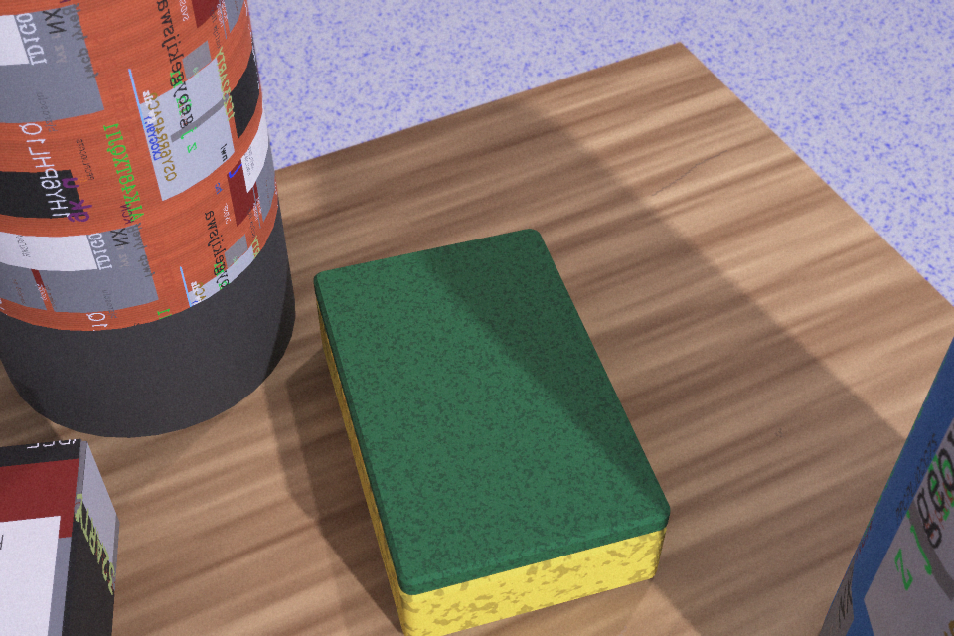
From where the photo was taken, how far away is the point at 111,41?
0.709 feet

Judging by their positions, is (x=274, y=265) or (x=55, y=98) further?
(x=274, y=265)

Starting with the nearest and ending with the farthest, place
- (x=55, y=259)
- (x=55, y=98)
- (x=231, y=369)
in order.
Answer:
(x=55, y=98)
(x=55, y=259)
(x=231, y=369)

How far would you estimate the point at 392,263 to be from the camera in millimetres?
298

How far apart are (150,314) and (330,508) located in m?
0.061

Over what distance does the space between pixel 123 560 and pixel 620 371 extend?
0.423 ft

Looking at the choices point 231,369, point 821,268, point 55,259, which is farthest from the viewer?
point 821,268

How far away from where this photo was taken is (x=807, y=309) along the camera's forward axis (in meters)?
0.325

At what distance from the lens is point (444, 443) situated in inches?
10.31

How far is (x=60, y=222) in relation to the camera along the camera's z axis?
0.241 m

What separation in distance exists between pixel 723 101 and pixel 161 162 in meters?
0.204

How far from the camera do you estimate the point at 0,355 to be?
29.5cm

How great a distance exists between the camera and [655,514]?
250mm

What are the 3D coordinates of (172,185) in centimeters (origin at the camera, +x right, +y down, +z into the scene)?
(-6.2, -2.7, 24.6)

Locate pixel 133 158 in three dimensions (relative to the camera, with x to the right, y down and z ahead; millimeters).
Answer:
(-67, -31, 236)

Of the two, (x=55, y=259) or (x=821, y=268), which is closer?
(x=55, y=259)

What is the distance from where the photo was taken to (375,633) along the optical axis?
26.2 cm

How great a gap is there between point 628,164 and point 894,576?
18.5 centimetres

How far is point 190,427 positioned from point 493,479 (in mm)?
85

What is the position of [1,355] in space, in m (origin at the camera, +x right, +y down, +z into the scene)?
(-0.115, 0.009, 0.293)

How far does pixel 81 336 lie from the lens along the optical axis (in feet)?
0.878

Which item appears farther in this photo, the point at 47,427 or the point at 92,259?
the point at 47,427

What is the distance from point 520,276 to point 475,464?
5.6 centimetres
